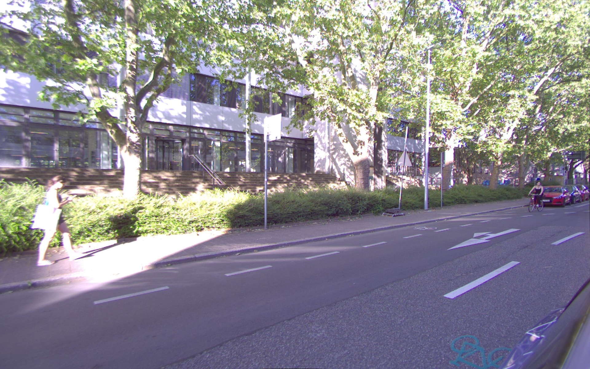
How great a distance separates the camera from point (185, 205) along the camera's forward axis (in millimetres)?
8967

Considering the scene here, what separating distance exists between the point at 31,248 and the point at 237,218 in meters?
4.92

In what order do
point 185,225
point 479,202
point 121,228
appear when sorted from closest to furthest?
point 121,228, point 185,225, point 479,202

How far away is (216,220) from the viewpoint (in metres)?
9.02

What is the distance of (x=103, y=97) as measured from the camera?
7133mm

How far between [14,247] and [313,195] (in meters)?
8.66

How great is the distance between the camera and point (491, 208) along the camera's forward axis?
1764 cm

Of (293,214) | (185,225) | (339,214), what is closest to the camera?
(185,225)

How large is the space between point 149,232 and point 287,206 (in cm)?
472

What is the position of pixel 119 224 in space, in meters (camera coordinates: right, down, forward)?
(-4.21, 1.01, 7.47)

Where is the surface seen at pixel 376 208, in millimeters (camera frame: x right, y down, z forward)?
(3905, 1211, 13917)

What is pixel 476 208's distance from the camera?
17338 millimetres

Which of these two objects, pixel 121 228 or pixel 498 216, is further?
pixel 498 216

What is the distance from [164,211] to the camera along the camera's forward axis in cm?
820

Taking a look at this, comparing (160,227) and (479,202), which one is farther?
(479,202)

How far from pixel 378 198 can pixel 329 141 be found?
1156 centimetres

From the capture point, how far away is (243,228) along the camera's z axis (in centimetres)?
951

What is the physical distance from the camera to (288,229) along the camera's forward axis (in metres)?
9.79

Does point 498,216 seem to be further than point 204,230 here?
Yes

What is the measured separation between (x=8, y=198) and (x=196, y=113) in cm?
1616

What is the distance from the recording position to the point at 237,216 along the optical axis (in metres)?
9.60

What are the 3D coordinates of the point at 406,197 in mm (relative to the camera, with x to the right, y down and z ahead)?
(6106, 863, 16145)

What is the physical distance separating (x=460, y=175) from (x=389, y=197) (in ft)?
159
